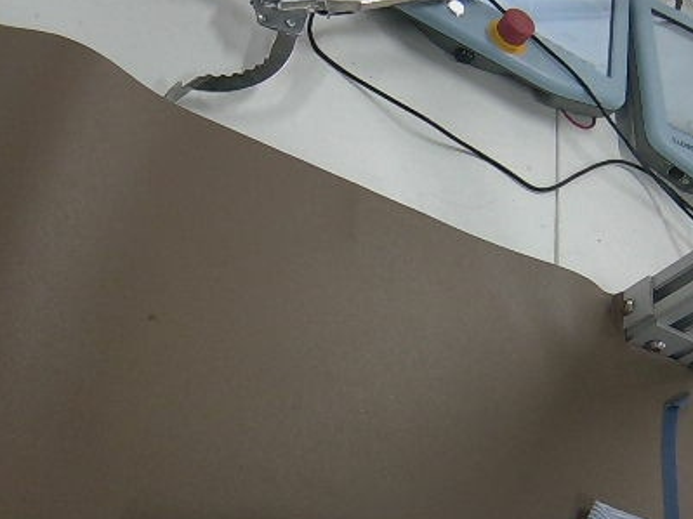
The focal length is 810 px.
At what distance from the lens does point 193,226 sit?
369mm

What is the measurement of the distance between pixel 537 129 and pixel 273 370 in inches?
17.11

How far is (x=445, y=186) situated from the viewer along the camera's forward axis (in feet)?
2.026

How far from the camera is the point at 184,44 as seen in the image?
1.878 feet

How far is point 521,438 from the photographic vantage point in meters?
0.391

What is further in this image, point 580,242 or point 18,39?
point 580,242

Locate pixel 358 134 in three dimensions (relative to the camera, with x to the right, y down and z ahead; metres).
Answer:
(0.009, -0.092, 0.605)

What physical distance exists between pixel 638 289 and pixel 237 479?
25.7 cm

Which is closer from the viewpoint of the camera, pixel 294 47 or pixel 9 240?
pixel 9 240

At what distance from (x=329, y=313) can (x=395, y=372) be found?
0.137 feet

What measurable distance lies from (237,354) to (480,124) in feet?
1.290

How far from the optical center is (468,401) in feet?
1.271

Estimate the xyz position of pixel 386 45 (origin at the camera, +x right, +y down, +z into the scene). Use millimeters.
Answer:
(32, -173, 671)

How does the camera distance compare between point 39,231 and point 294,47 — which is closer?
point 39,231

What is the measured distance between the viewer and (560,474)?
1.282 feet

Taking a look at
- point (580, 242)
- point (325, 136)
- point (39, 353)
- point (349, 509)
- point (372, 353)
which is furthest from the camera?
point (580, 242)

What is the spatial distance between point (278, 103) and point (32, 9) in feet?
0.565

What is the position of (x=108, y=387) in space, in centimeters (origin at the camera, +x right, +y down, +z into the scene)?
(-9.4, 5.0, 31.2)

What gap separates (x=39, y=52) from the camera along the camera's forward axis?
1.241 ft

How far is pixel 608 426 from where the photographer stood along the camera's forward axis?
42.0cm

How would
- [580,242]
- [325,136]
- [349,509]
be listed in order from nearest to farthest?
[349,509], [325,136], [580,242]

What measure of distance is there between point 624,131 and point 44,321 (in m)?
0.596

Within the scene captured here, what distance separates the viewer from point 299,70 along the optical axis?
611 millimetres
